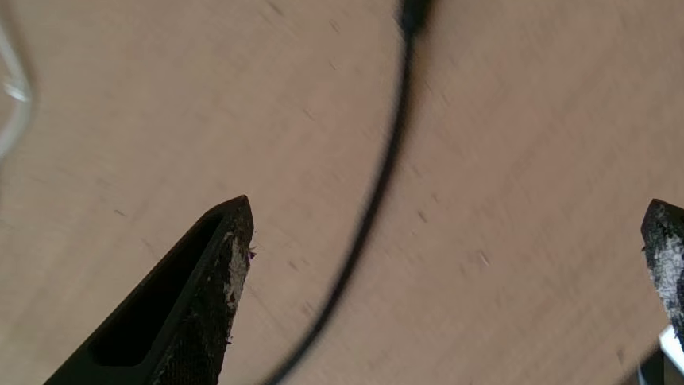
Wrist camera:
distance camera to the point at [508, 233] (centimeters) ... 20.4
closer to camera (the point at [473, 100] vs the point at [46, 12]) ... point at [473, 100]
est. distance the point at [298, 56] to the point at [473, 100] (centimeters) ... 7.1
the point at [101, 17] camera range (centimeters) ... 24.4
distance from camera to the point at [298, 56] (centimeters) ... 21.1
